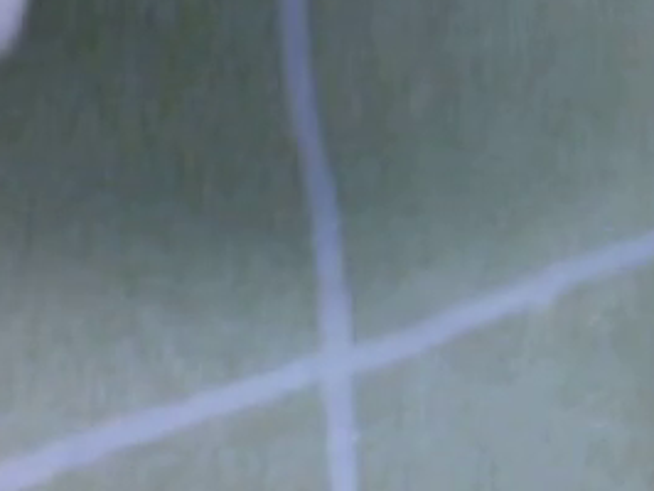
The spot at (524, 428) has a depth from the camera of 14.7 cm.
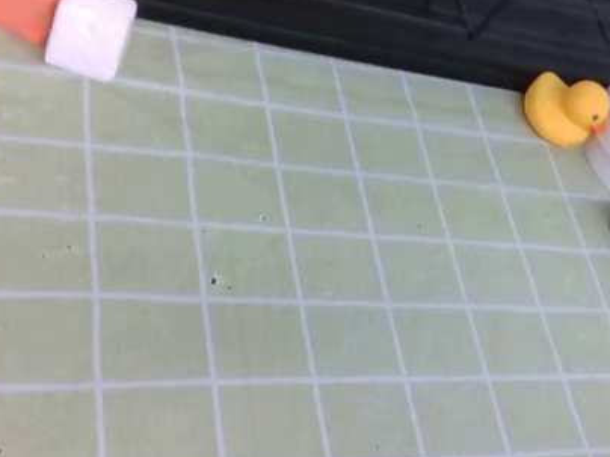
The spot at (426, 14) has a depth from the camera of 54.9 cm.
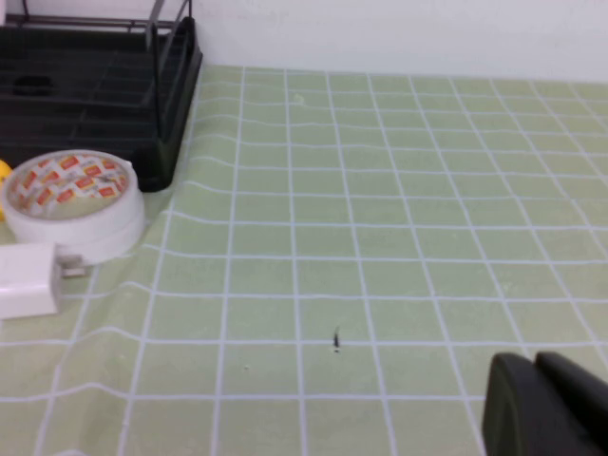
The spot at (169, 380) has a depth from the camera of 30.9 cm.
